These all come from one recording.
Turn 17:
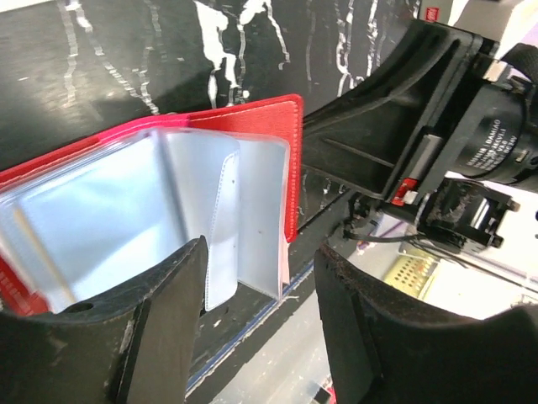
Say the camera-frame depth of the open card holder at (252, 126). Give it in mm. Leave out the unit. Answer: 169
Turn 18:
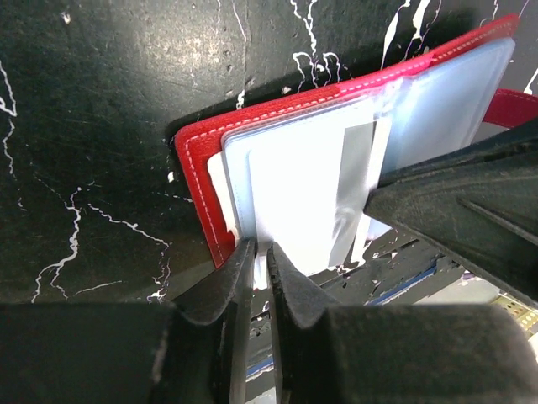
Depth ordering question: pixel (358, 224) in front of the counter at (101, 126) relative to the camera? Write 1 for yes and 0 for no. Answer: 0
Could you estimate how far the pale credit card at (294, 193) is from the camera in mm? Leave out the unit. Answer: 130
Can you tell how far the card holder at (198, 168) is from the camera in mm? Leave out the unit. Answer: 111
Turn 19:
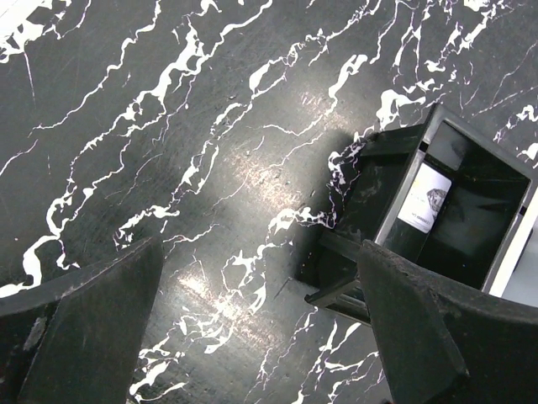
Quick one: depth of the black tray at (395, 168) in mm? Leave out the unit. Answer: 257
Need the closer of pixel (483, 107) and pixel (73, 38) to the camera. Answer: pixel (73, 38)
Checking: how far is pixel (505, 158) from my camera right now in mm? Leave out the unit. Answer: 255
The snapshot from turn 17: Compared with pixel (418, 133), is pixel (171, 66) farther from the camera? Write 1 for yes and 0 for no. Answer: 0
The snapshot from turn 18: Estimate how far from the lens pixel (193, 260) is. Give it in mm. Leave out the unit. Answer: 143
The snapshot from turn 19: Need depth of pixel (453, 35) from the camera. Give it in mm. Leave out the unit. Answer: 323
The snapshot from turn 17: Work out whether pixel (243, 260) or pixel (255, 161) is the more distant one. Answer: pixel (243, 260)
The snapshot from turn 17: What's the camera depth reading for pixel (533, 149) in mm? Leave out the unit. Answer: 192
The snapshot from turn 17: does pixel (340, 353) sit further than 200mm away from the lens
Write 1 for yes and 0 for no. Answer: 0
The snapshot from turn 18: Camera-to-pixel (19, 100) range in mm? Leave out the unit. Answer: 79
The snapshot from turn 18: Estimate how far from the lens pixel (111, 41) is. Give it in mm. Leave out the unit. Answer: 81
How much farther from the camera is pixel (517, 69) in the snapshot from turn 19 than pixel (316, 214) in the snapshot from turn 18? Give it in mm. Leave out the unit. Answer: 202
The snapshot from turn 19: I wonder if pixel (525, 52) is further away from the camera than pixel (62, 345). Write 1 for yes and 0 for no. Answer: 1
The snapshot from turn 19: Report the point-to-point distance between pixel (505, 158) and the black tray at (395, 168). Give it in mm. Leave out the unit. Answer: 87
